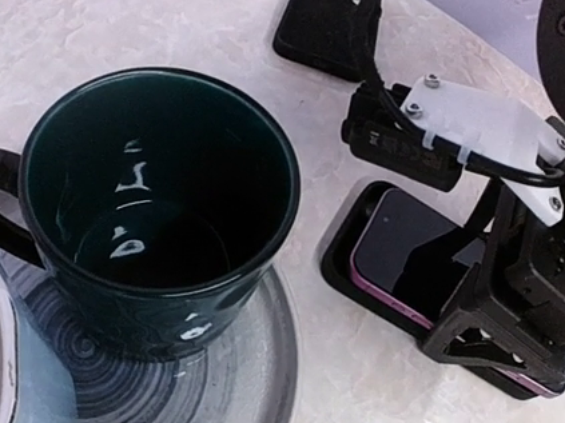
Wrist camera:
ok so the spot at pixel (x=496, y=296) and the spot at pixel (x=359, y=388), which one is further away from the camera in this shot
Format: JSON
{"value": "spot at pixel (x=359, y=388)"}
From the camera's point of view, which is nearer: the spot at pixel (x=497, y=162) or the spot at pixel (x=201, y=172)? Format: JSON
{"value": "spot at pixel (x=497, y=162)"}
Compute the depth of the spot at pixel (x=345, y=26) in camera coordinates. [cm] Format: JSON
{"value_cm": 37}
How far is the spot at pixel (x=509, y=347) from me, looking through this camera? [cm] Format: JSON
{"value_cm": 17}
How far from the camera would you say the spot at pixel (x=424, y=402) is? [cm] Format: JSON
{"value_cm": 22}
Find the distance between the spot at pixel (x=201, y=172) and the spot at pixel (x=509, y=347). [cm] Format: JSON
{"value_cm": 15}
